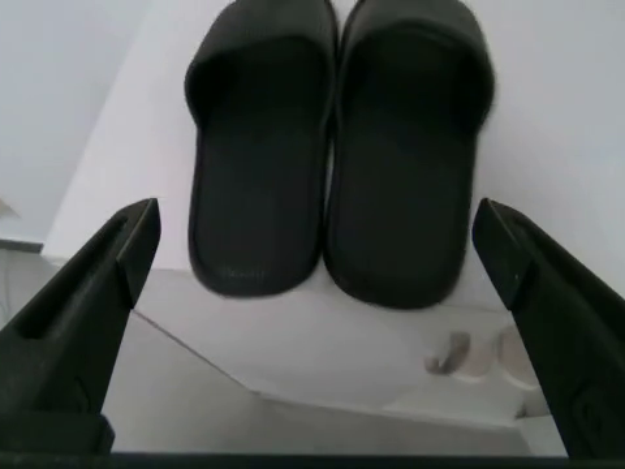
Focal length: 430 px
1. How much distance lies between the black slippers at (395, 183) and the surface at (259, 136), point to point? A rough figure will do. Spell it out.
Three inches
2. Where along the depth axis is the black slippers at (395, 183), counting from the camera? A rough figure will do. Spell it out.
Nine inches
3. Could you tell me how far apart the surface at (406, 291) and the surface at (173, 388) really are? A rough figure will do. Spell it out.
Thirty-three inches
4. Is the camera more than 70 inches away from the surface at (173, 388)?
No
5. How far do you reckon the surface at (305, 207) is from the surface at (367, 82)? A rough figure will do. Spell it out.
Three inches
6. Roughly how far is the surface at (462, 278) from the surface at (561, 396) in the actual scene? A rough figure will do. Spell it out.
Six inches
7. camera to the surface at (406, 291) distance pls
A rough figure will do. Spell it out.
Eight inches
